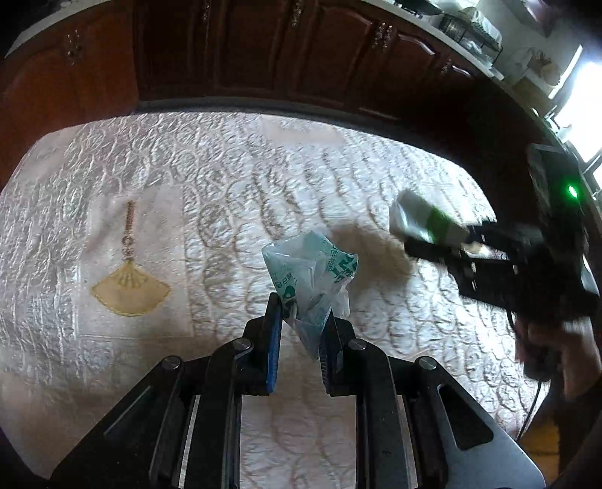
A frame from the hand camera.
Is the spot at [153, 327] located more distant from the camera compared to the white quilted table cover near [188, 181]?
nope
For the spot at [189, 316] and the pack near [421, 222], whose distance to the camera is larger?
That would be the pack near [421, 222].
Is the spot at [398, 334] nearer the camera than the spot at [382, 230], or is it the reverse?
Looks like the spot at [398, 334].
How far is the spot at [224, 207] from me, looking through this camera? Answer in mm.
Roughly 187 millimeters from the viewpoint.
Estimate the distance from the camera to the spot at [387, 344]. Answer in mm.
Around 166 millimeters.
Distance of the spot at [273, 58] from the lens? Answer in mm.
Approximately 850 millimeters.
